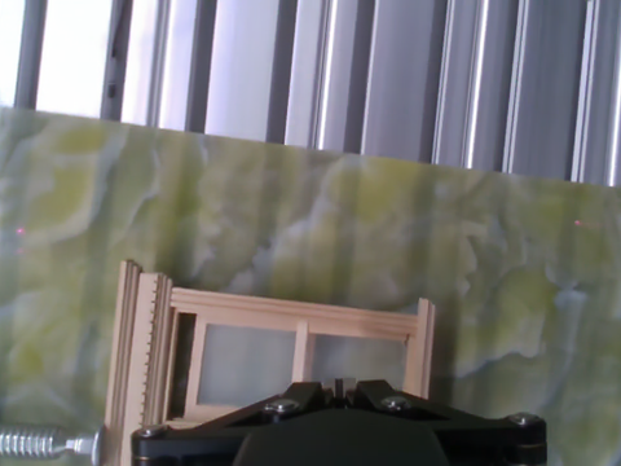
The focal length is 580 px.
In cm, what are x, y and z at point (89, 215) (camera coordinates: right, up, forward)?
(-10.6, 0.9, 29.2)

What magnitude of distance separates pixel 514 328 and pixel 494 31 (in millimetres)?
158

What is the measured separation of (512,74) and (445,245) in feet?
0.324

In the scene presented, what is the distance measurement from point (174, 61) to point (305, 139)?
0.247 ft

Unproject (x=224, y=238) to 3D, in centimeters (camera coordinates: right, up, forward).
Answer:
(-4.3, -0.3, 29.6)

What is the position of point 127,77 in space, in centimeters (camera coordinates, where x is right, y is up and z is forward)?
(-9.0, 7.7, 29.5)

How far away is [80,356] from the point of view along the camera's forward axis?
0.292 meters

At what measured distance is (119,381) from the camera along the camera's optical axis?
0.272 meters

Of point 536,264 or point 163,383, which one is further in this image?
point 536,264

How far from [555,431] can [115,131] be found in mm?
274

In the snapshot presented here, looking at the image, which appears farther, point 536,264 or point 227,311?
point 536,264

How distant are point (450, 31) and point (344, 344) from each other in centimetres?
17.3

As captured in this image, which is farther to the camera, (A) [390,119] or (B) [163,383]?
(A) [390,119]

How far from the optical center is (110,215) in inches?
11.53

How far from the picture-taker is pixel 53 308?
292 millimetres

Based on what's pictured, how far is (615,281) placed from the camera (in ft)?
1.007

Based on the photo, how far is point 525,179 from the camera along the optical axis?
304 millimetres

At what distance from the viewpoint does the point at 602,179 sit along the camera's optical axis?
309 millimetres

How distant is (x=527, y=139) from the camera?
307 mm

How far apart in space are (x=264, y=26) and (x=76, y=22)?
0.297 feet

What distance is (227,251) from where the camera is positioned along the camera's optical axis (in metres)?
0.296
